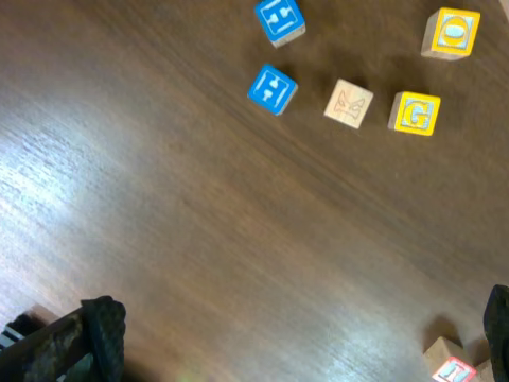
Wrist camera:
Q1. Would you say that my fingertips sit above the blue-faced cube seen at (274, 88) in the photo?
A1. No.

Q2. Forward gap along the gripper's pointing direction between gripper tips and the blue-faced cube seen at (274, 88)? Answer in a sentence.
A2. For the fingertips to be even with the blue-faced cube seen at (274, 88), the arm must advance 8.5 inches.

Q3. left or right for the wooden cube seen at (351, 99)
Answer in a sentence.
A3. From the hand's current position, the wooden cube seen at (351, 99) is to the right.

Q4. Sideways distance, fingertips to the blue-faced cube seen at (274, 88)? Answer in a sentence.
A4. Laterally, the blue-faced cube seen at (274, 88) lies away from the gripper tips by 0.6 inches left.

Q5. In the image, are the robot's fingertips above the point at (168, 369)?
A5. Yes.

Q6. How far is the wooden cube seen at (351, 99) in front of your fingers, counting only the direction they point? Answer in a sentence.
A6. The wooden cube seen at (351, 99) lies ahead of the gripper tips, along the gripper axis, by 8.2 inches.

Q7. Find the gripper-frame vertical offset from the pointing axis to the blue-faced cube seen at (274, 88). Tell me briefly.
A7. It's 1.0 inches up.

